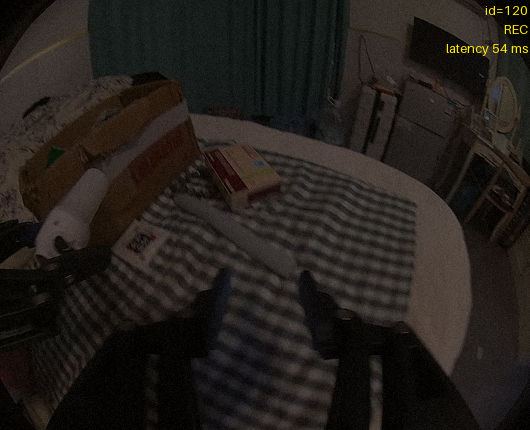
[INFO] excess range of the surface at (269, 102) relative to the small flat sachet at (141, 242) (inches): 67
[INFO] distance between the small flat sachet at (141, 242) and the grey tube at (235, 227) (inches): 5
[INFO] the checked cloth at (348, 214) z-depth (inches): 10
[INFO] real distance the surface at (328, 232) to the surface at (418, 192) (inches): 8
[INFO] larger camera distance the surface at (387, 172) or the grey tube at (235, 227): surface at (387, 172)
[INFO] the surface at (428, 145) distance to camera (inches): 39
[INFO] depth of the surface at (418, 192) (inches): 11
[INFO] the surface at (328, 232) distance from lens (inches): 9
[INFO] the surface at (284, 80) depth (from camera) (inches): 65
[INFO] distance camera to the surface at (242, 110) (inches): 69
